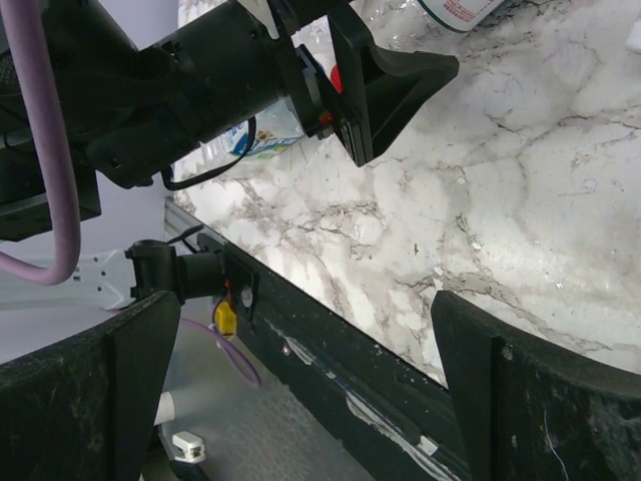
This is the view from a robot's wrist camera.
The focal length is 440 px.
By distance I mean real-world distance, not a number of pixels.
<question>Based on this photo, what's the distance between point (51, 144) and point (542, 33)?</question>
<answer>Roughly 25.6 cm.</answer>
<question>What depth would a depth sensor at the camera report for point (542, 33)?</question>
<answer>Close to 24.7 cm.</answer>
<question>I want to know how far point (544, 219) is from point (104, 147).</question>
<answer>Straight line: 24.5 cm.</answer>
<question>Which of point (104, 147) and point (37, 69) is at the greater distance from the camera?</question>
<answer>Point (104, 147) is the farther one.</answer>
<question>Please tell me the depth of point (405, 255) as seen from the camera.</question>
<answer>The camera is 34.7 cm from point (405, 255).</answer>
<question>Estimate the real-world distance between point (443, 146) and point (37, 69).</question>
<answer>24.9 cm or so.</answer>
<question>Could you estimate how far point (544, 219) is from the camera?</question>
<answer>About 25.4 cm.</answer>
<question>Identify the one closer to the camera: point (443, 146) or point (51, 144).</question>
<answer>Going with point (51, 144).</answer>
